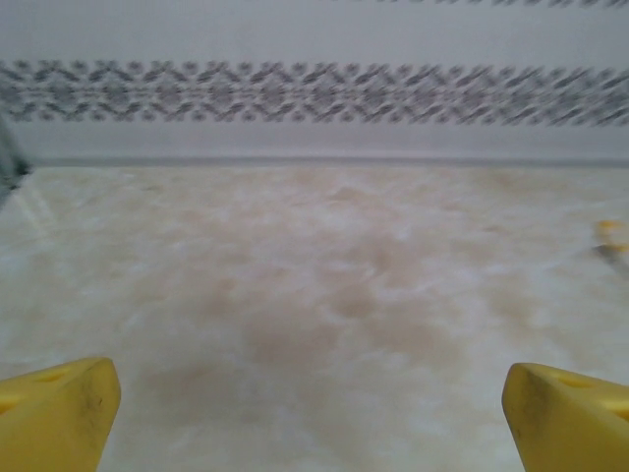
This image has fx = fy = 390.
The distance from the camera to pixel (342,306) is 32.1 cm.
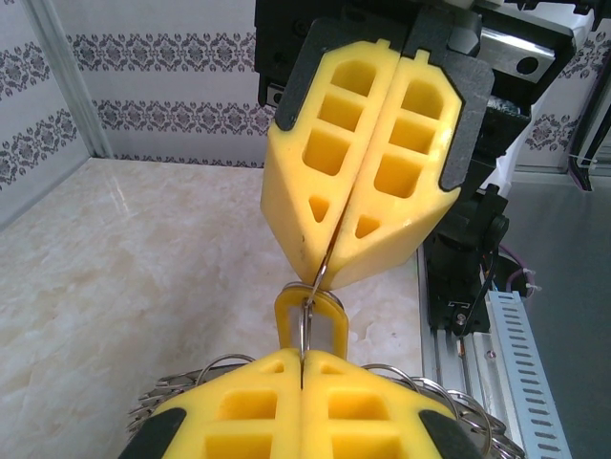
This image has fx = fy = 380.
The distance from the camera to pixel (435,374) is 41.2 cm.
